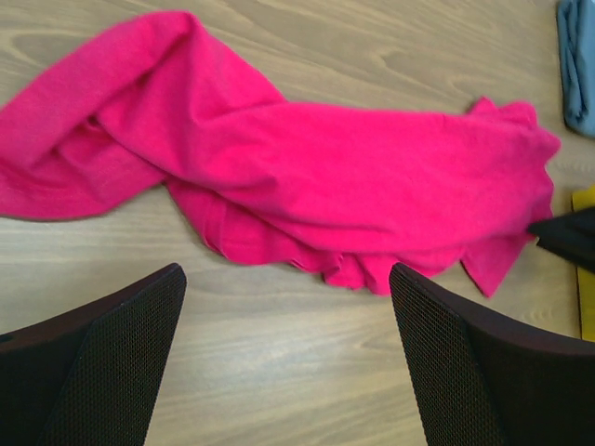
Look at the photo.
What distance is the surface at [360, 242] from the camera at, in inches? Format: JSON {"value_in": 11.6}
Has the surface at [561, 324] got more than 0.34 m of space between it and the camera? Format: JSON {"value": true}
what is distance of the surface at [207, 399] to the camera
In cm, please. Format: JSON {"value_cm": 25.8}
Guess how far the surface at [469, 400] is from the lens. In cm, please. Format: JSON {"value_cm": 8.1}
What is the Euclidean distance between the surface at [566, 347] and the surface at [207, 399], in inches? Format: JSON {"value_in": 9.7}
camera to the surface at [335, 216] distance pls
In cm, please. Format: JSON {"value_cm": 27.7}
